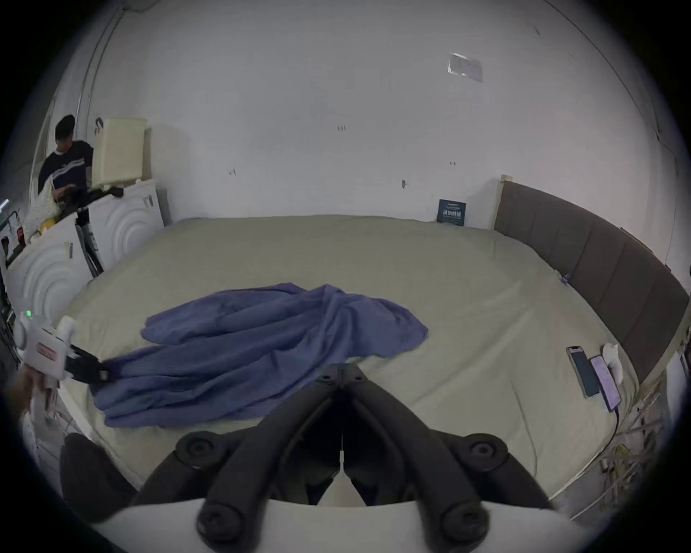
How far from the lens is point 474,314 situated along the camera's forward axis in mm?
387

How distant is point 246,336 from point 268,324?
0.147ft

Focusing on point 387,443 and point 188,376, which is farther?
point 188,376

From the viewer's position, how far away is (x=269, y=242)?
688mm

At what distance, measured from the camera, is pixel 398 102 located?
0.76 meters

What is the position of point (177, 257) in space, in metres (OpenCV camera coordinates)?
(-0.615, -0.071, 0.581)

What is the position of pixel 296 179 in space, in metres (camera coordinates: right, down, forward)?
(-0.263, -0.526, 1.001)

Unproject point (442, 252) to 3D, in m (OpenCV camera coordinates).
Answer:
(0.329, -0.085, 0.644)

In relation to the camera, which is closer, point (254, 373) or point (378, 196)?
point (254, 373)

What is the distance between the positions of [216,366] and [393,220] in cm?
92.9

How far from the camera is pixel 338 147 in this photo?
0.91 m

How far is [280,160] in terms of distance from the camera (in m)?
0.95

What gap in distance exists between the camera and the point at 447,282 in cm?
48.9

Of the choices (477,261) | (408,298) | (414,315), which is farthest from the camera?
(477,261)

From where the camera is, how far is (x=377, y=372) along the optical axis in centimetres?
28.7

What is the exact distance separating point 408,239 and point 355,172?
19.85 inches

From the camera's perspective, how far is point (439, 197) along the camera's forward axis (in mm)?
1009

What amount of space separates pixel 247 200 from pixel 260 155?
27.6 centimetres

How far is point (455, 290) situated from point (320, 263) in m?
0.36

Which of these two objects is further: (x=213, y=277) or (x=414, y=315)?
(x=213, y=277)

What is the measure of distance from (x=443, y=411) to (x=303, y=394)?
256 mm

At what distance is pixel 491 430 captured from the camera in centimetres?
18.6

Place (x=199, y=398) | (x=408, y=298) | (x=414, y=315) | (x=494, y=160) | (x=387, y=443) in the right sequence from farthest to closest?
(x=494, y=160) → (x=408, y=298) → (x=414, y=315) → (x=199, y=398) → (x=387, y=443)
